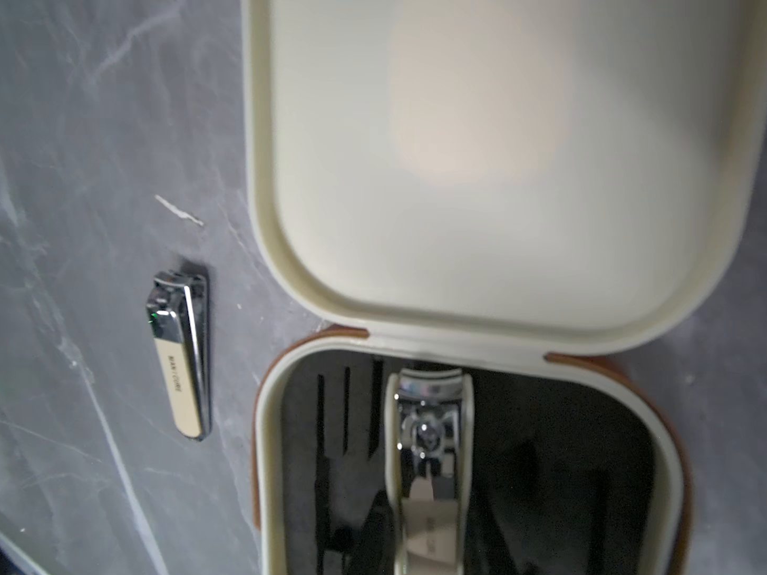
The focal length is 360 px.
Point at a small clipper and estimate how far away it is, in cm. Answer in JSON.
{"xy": [176, 301], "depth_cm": 10.9}
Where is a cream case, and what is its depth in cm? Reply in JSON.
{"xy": [503, 159], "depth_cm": 8.1}
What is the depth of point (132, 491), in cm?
14.2
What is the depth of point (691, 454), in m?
0.09
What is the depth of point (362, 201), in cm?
9.3
